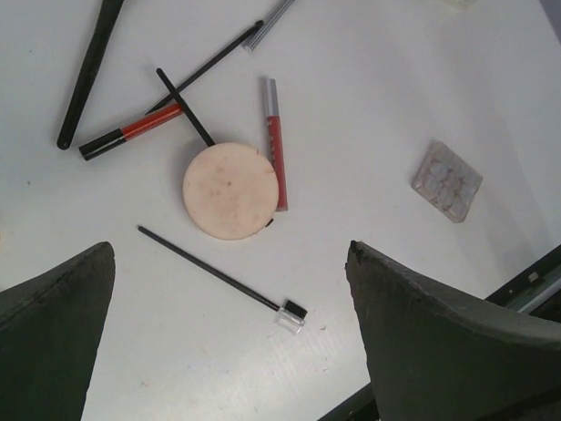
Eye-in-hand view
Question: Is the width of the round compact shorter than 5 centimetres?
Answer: No.

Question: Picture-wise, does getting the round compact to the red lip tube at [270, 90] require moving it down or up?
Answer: Up.

